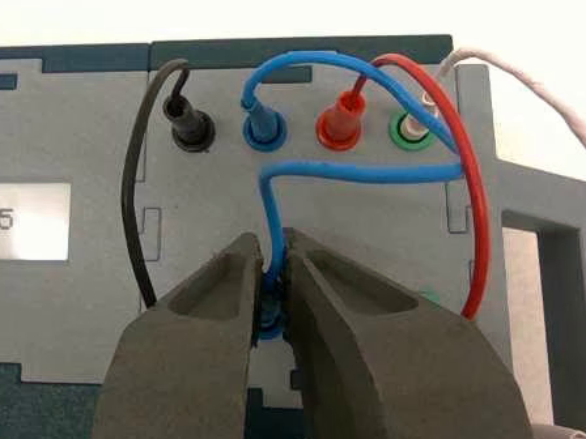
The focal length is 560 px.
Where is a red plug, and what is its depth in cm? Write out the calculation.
Location: (339, 120)
Edge pixels: (321, 112), (360, 128)
Size in the image = √((360 - 321)² + (128 - 112)²) = 42 px
Actual size ≈ 1.3 cm
Distance = focal length × actual size / size in the image = 560 × 1.3 / 42 = 17.3 cm
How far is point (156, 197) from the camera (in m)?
0.18
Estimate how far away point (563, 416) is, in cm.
17.2
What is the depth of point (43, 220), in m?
0.18
